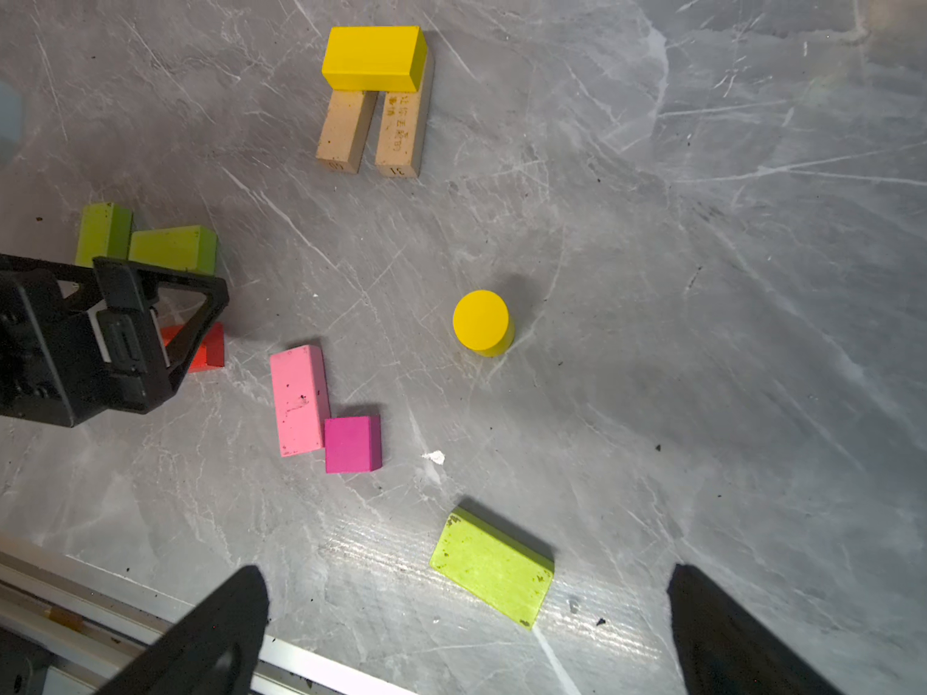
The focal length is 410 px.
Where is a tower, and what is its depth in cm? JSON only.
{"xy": [374, 95], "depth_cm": 27.2}
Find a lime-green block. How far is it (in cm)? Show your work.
Pixel: (492, 565)
Opposite edges: (440, 536), (545, 598)
Size in pixels = sqrt((545 - 440)^2 + (598 - 536)^2) = 122 px
Physical size: about 6.0 cm
Distance = focal length * physical size / size in pixels = 410 * 6.0 / 122 = 20.2 cm
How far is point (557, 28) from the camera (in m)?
0.256
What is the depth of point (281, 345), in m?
0.274
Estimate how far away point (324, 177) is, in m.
0.281
